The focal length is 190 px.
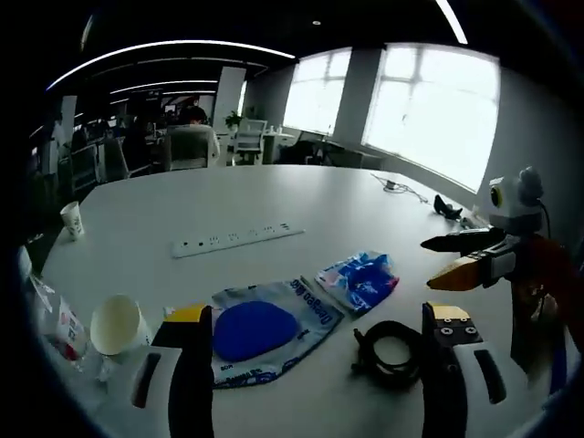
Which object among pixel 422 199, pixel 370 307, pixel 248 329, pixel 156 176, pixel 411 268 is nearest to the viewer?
pixel 248 329

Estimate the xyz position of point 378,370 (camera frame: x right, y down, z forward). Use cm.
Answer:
(8.0, 17.4, 17.3)

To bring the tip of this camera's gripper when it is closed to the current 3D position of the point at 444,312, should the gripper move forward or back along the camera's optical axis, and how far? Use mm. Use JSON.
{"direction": "back", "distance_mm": 43}

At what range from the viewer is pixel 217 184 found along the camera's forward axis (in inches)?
23.53

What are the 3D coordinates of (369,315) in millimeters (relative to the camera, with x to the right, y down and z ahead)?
(90, 140, 267)

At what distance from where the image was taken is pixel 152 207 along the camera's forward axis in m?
0.39

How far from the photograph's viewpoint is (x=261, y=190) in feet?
2.04

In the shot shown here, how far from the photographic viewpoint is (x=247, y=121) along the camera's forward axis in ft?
8.62

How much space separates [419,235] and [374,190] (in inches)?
15.92

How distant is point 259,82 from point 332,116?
3.38 m

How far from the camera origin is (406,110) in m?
1.95

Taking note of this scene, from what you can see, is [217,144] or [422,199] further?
[217,144]

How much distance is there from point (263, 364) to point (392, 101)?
286.0 cm

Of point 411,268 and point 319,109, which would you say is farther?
point 319,109

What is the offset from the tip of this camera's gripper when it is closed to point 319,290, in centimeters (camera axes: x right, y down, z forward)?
(1.6, 5.6, 17.5)

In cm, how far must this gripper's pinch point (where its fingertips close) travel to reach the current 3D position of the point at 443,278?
11.4

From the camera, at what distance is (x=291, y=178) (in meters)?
0.80

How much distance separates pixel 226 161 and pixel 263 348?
9.727 feet

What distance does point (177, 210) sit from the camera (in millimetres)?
413

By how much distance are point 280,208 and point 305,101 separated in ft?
12.13

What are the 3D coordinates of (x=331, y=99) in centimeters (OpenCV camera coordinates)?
(35.6, -217.2, 285.3)

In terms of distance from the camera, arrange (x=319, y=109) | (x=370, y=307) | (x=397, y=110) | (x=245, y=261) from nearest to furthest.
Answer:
(x=370, y=307), (x=245, y=261), (x=397, y=110), (x=319, y=109)

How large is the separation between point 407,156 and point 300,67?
3199mm

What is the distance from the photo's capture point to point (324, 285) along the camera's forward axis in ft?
0.99

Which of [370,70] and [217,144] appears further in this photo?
[370,70]

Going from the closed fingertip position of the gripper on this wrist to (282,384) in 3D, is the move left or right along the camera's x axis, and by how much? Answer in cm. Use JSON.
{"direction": "left", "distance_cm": 2.9}

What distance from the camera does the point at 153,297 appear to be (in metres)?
0.20
